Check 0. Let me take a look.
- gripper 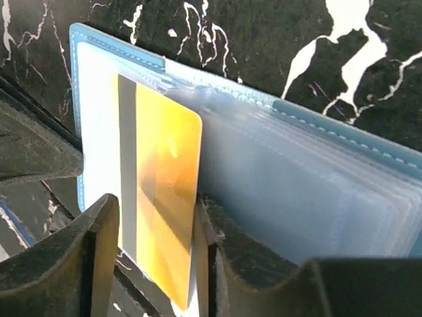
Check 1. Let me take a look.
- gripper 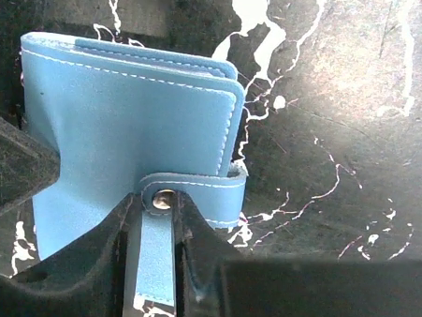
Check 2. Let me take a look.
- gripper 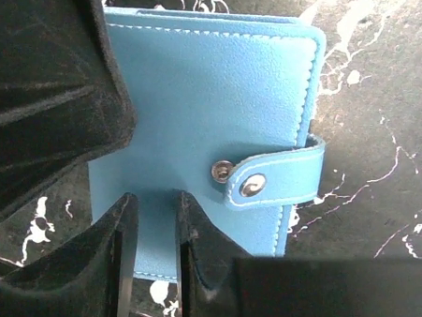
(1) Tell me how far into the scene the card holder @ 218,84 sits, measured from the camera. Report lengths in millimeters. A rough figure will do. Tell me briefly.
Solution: Around 131 mm.
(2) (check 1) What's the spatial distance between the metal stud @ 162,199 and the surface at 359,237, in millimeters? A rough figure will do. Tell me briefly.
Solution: Best guess: 87 mm.
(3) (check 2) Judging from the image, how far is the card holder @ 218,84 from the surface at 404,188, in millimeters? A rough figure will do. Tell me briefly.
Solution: Estimated: 91 mm.
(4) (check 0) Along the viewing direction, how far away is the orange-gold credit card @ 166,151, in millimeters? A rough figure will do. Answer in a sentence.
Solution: It's roughly 144 mm from the lens.
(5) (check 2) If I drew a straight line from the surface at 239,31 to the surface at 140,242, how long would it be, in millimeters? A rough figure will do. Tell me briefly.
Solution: About 90 mm, straight-line.
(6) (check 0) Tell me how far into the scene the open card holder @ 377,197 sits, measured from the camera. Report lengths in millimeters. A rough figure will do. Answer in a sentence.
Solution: I'd say 106 mm.
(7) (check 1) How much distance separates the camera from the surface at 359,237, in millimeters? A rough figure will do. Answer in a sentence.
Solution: The camera is 175 mm from the surface at 359,237.
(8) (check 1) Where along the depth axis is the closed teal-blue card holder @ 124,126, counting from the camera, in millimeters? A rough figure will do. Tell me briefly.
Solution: Maybe 136 mm.
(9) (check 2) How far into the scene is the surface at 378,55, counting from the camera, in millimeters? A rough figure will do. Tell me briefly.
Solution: Somewhere near 145 mm.
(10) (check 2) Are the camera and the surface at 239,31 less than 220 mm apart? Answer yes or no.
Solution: Yes.
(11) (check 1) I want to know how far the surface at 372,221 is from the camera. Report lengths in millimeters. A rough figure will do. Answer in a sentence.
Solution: That's 170 mm.
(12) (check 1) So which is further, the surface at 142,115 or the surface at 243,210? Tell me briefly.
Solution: The surface at 243,210.
